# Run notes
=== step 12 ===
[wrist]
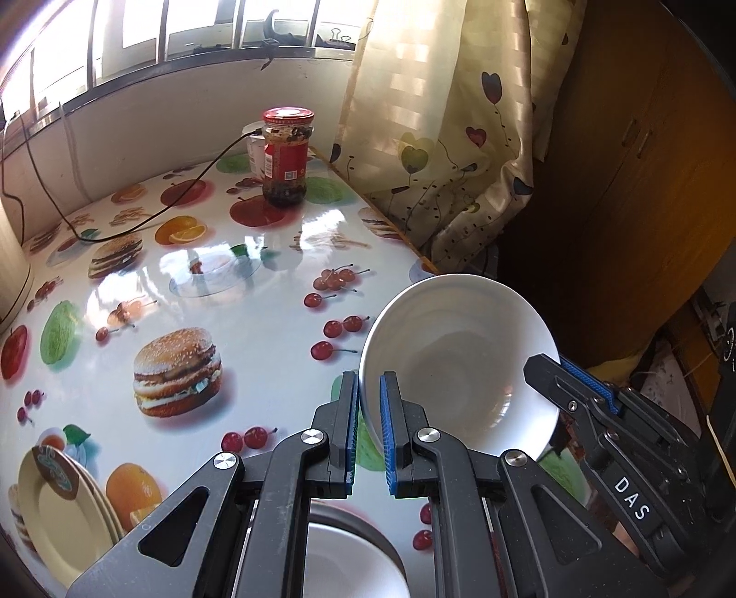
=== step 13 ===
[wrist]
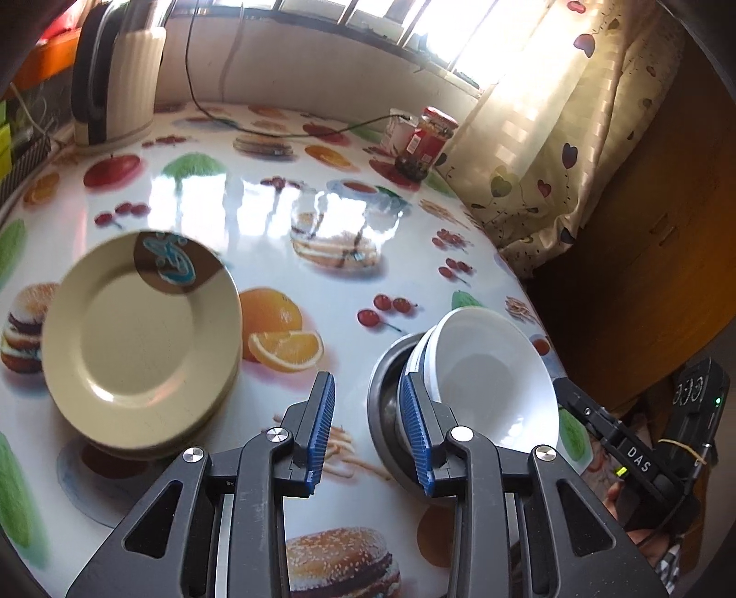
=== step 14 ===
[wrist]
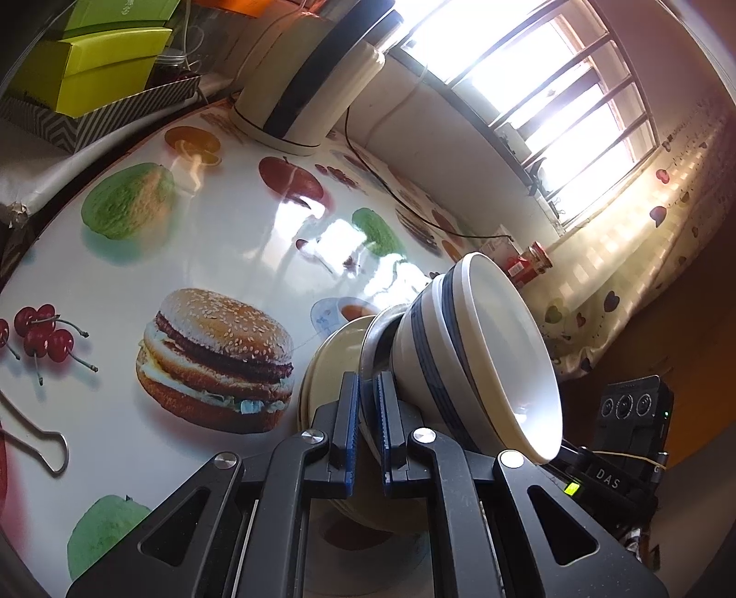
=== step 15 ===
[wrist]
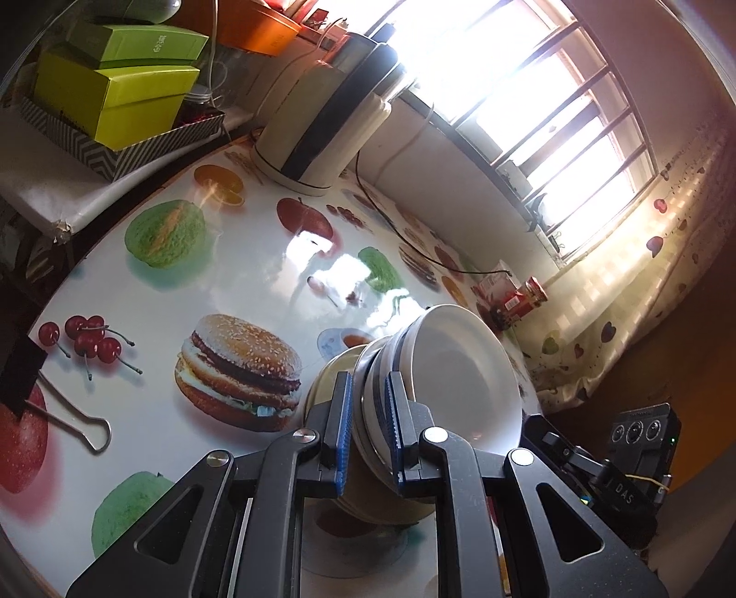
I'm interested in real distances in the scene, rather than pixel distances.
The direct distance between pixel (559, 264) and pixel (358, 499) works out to 35.0 inches.
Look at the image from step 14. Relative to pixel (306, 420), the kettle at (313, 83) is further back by 4.1 inches.
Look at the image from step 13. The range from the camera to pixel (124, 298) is 5.4 inches.
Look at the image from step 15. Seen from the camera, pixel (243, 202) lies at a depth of 11.1 inches.
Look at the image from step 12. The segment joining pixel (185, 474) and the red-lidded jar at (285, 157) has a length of 14.1 inches.
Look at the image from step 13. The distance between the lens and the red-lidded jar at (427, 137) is 15.8 inches.
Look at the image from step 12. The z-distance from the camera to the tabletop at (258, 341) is 9.6 inches.
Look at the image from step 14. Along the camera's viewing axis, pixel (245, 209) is 8.4 inches out.
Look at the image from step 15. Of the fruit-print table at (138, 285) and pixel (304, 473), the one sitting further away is the fruit-print table at (138, 285).
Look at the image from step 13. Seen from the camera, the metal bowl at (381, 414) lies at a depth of 6.1 inches.
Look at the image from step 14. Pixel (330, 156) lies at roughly 15.3 inches from the camera.
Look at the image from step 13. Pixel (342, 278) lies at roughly 10.1 inches from the camera.
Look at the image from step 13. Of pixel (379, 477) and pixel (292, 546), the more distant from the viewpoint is pixel (379, 477).
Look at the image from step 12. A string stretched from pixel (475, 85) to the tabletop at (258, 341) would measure 21.9 inches.
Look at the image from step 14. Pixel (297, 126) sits 11.2 inches from the camera.
